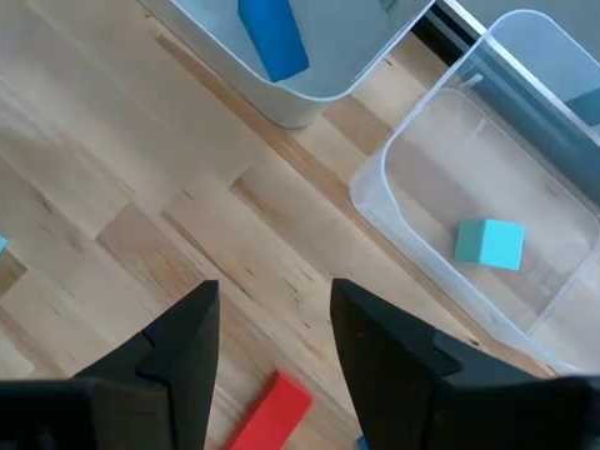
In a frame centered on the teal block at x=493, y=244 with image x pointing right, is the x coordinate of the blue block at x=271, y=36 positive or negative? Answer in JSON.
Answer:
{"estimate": "negative"}
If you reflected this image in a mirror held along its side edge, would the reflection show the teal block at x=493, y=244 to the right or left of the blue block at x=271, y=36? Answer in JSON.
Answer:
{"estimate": "left"}
